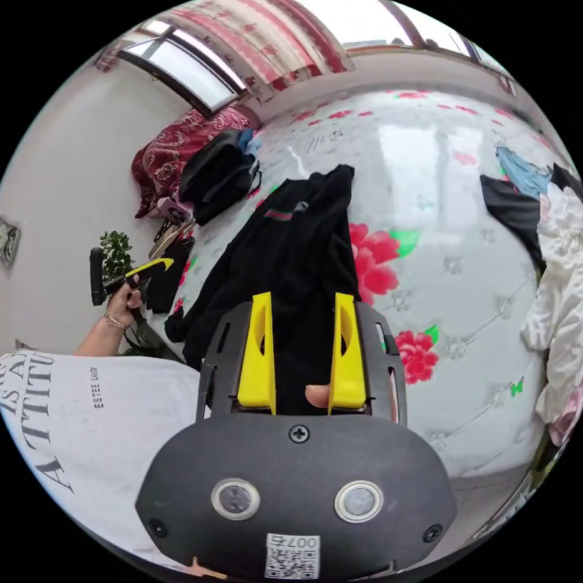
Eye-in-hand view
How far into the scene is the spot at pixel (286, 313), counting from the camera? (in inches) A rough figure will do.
~14in.

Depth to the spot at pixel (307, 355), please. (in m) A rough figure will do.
~0.31m.

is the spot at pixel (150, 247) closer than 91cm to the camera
No.

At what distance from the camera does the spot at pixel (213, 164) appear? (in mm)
~589mm.

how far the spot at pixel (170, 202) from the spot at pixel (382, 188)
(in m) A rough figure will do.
~1.43m.

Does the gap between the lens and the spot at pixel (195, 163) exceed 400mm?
Yes.

